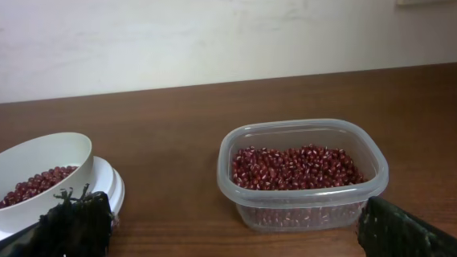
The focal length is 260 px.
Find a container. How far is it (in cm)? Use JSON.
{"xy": [301, 210], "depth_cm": 23.4}
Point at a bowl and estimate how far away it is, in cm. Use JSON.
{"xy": [59, 149], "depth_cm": 32.3}
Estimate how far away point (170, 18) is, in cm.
55.9
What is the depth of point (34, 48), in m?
0.589
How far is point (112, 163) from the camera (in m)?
0.400
